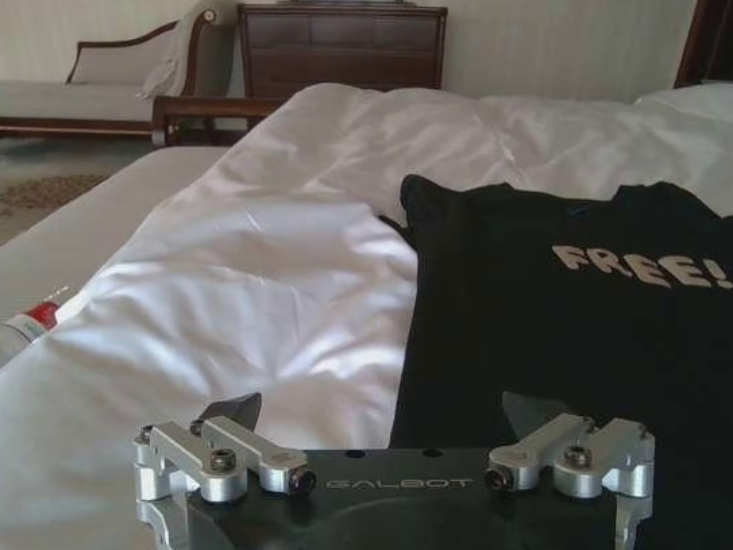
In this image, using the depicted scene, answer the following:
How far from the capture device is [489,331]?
1.370 ft

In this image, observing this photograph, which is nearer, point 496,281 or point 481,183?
point 496,281

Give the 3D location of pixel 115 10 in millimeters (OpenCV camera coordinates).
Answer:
(-1606, -1693, 3363)

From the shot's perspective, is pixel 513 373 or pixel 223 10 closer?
pixel 513 373

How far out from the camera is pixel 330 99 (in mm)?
1433

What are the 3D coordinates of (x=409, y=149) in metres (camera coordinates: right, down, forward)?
(0.079, -0.231, 0.985)

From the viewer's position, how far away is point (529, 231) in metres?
0.59

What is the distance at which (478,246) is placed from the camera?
53.5cm

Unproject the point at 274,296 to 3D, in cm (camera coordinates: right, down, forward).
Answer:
(-7.5, 1.8, 43.4)

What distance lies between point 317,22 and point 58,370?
3.02m

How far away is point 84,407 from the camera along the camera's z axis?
297 mm

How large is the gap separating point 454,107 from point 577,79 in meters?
2.58

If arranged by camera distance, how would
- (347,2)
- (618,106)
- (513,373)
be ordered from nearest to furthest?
(513,373) → (618,106) → (347,2)

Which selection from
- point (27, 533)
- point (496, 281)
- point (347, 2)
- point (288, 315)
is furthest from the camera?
point (347, 2)

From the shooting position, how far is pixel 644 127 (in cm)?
123.3

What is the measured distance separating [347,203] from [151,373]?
307 millimetres

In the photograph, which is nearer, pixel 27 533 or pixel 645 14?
pixel 27 533

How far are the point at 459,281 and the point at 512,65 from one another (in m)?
3.41

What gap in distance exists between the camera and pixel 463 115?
4.056ft

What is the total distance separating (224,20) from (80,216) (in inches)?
83.29

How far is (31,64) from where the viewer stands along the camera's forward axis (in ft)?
11.55

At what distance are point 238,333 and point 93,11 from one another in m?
3.81

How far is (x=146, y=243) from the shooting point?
46.1cm
